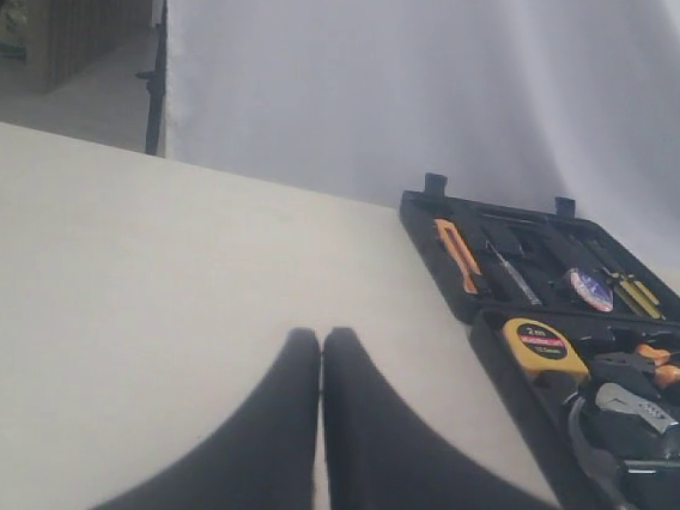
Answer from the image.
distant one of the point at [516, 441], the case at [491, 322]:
The case at [491, 322].
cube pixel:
Not in this picture.
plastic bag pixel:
Not in view.
